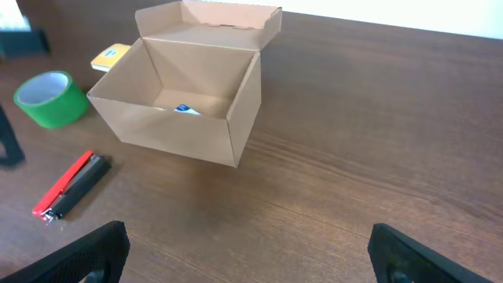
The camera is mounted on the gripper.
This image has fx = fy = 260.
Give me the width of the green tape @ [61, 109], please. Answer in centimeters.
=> 8.4 centimeters.
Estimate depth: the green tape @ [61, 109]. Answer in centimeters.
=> 41.3 centimeters.
